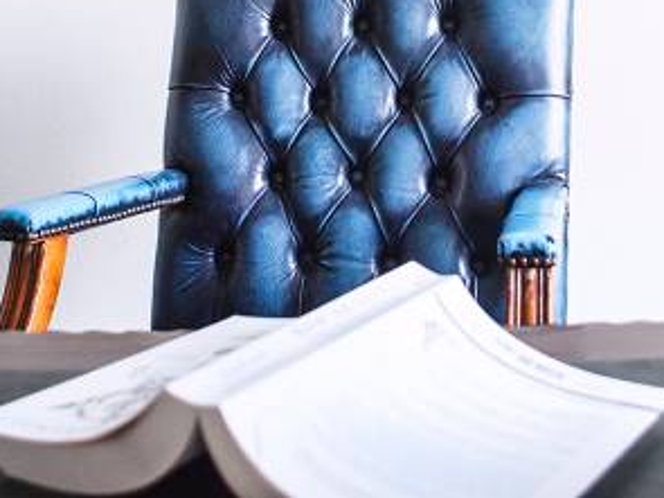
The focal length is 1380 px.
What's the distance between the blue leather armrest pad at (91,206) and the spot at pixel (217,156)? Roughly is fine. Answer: 24 cm
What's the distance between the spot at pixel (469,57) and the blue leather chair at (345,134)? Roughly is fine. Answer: 19 cm
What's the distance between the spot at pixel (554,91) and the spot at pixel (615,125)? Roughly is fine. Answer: 57 cm
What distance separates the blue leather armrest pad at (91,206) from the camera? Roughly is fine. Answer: 159 cm
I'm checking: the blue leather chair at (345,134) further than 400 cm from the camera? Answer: no
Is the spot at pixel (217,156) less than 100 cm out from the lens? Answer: no
